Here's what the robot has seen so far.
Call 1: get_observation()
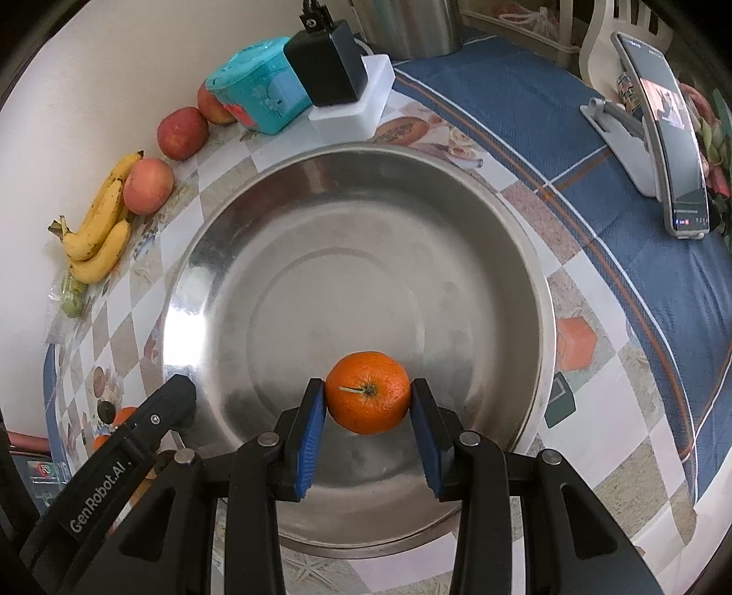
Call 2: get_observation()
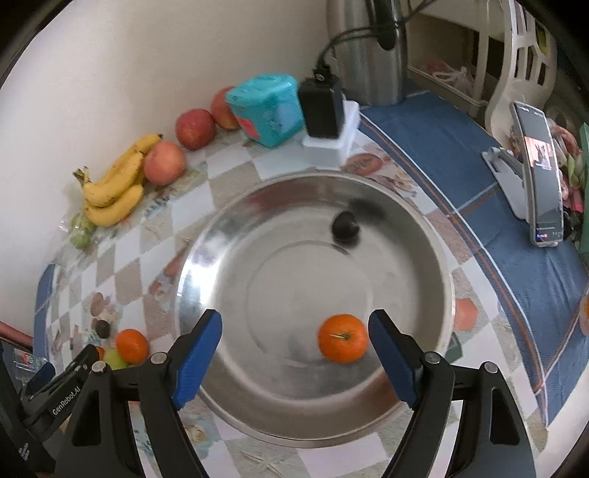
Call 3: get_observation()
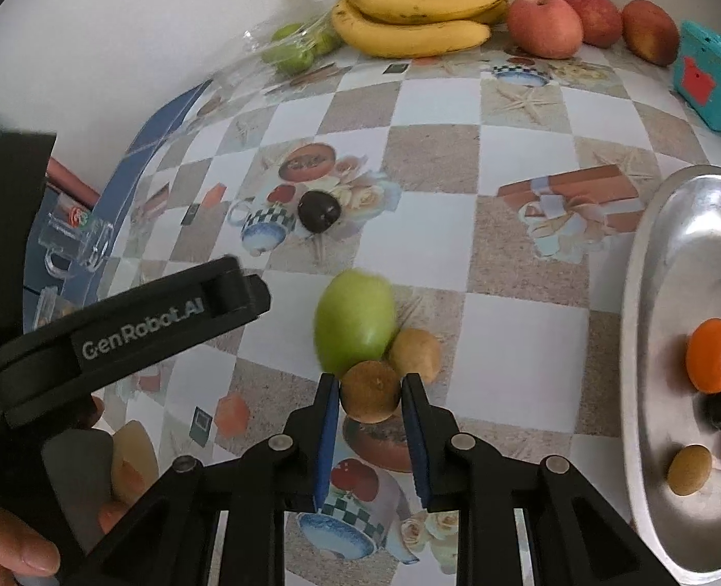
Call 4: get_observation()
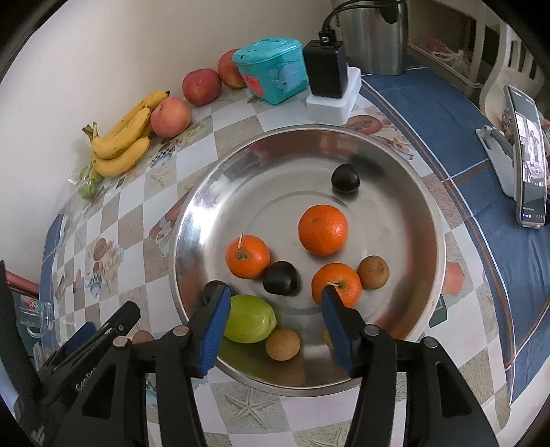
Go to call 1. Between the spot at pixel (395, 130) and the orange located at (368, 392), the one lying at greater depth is the spot at pixel (395, 130).
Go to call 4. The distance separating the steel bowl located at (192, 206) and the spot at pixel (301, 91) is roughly 23.0cm.
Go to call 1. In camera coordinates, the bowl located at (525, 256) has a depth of 10.7cm.
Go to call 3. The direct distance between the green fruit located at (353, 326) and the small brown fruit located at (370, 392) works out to 3.0cm.
